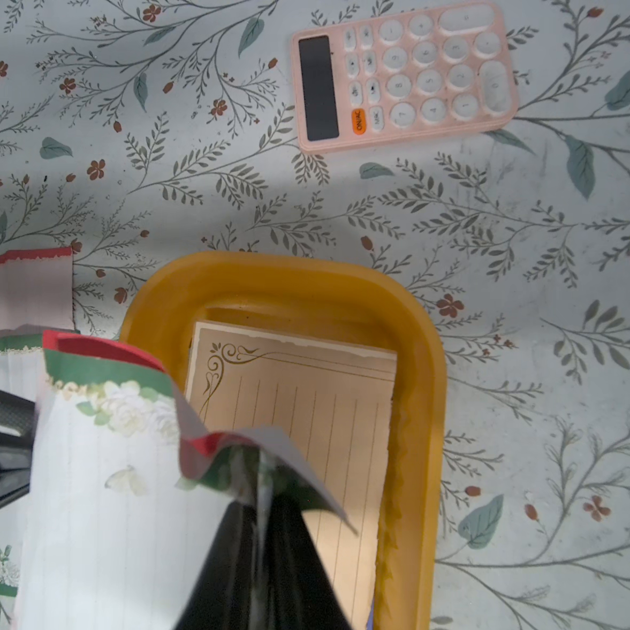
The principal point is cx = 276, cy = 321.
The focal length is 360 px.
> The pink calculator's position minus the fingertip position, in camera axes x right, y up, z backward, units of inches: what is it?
[3.6, 8.1, -5.9]
